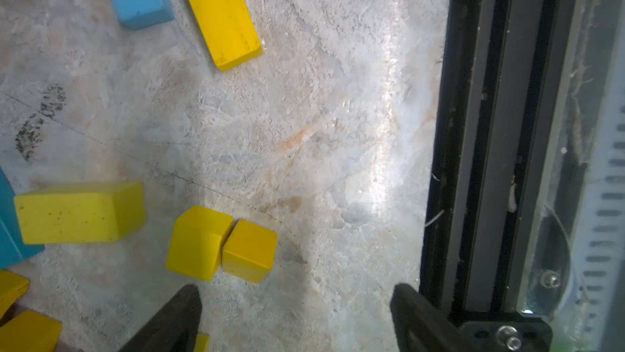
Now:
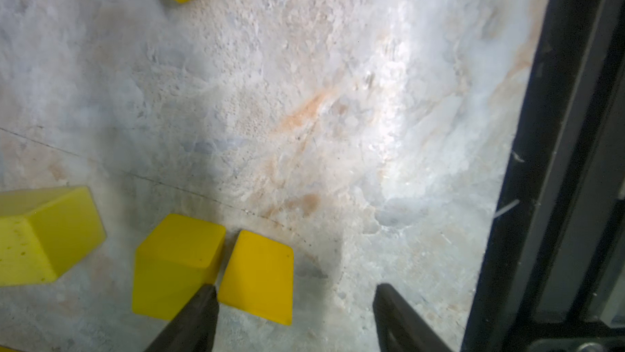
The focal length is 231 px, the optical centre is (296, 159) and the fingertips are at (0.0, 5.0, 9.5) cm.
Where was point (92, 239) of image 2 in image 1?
[138, 221]
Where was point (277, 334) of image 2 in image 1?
[265, 313]
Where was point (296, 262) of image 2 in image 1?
[283, 248]
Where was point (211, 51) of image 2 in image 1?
[238, 99]
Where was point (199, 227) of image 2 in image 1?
[216, 214]
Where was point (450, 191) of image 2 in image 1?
[392, 199]
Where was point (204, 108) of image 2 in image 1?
[229, 133]
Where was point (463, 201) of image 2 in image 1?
[402, 207]
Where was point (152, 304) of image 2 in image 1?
[182, 260]
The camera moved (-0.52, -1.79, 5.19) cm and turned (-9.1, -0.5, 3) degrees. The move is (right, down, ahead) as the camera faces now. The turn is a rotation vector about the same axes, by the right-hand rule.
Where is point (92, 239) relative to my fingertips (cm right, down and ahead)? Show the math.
Match in image 1: (138, 221)
Lens distortion: small
With the camera's turn undone = (138, 221) rotated by (9.1, 0.5, -3) degrees = (148, 190)
Shift in x = 148 - 92 = 56 px
Pixels from centre = 148 - 296 = -148 px
Depth = (focal length * move right - pixels from centre * move ahead) / shift = (231 * (-0.52) - (-148) * 5.19) / 56 = (-120.12 - (-768.12)) / 56 = 648 / 56 = 11.6 cm
Right of the camera ~ -10.3 cm
Down from the camera ~ 3.8 cm
Offset = (right, down, depth) - fingertips = (-10.3, 3.8, 11.6) - (0.0, 5.0, 9.5) = (-10.3, -1.2, 2.1) cm
If I closed now, would that point be between the fingertips? no
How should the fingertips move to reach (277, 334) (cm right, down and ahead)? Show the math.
Match in image 1: (265, 313)
Lens distortion: small
With the camera's turn undone = (265, 313) rotated by (9.1, 0.5, -3) degrees = (276, 266)
Shift in y = 266 - 334 = -68 px
Pixels from centre = 266 - 159 = 107 px
Depth = (focal length * move down - pixels from centre * move ahead) / shift = (231 * (-1.79) - 107 * 5.19) / (-68) = (-413.49 - 555.33) / (-68) = -968.82 / (-68) = 14.2 cm
Right of the camera ~ -1.1 cm
Down from the camera ~ 10.1 cm
Offset = (right, down, depth) - fingertips = (-1.1, 10.1, 14.2) - (0.0, 5.0, 9.5) = (-1.1, 5.1, 4.7) cm
If I closed now, would that point be between the fingertips? no
